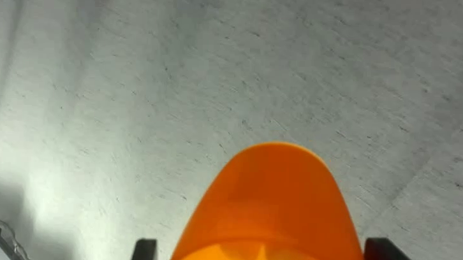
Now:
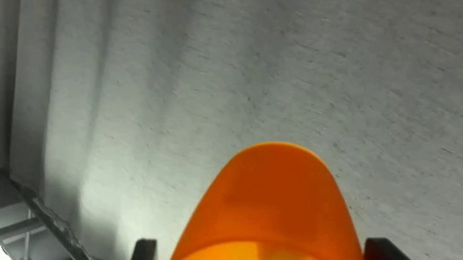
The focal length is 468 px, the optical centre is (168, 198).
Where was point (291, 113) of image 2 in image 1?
[205, 87]
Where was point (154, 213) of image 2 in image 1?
[64, 177]
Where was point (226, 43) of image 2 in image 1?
[147, 10]
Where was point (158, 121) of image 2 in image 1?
[74, 83]
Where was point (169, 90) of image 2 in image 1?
[87, 52]
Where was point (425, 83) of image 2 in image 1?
[327, 69]
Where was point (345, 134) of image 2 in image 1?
[254, 112]
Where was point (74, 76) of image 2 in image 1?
out of view
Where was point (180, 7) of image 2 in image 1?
out of view
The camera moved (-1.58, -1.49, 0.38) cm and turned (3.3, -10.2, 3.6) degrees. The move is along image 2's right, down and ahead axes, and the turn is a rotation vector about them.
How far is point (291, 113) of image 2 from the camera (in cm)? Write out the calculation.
Same point in image 1: (205, 87)
Lens distortion: small
With the camera's turn undone = (205, 87) rotated by (-3.3, 10.2, -3.6) degrees = (283, 108)
Shift in x = 283 - 291 = -8 px, too small to triangulate
Estimated depth ≈ 115.0 cm
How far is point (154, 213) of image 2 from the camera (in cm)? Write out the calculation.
Same point in image 1: (64, 177)
Lens distortion: small
With the camera's turn undone = (64, 177) rotated by (-3.3, 10.2, -3.6) degrees = (149, 208)
Shift in x = 149 - 154 = -5 px, too small to triangulate
Estimated depth ≈ 174.0 cm
